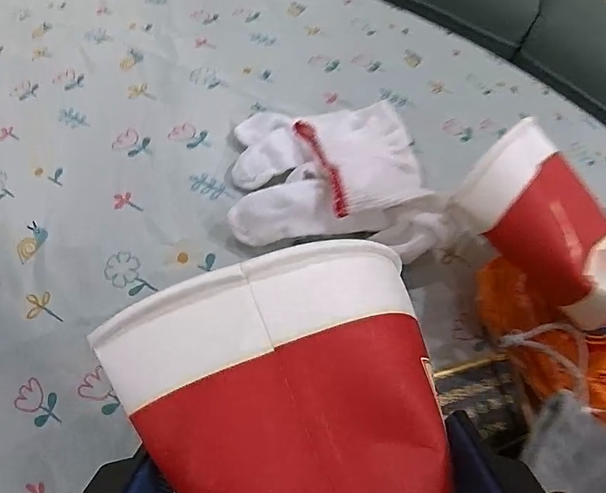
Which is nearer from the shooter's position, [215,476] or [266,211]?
[215,476]

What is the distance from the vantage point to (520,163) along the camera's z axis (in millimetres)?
155

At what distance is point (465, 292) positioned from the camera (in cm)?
20.3

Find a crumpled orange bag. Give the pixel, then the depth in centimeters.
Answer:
(574, 351), 15.7 centimeters

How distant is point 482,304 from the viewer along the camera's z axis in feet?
0.627

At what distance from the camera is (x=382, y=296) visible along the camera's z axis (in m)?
0.101

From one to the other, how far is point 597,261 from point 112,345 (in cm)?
17.9

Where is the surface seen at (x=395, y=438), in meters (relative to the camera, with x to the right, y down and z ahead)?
(0.020, 0.042, 0.089)

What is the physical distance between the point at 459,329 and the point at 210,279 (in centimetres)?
14.1

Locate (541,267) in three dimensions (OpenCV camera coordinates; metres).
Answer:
(0.093, 0.006, 0.154)

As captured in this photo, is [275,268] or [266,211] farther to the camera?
[266,211]

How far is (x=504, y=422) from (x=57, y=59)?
0.329 meters

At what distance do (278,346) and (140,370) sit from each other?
0.098 feet

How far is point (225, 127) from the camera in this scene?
0.754ft

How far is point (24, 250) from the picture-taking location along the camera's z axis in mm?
175

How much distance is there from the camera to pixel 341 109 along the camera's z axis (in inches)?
9.94

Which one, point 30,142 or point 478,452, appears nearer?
point 478,452

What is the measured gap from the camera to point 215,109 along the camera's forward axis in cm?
23.6
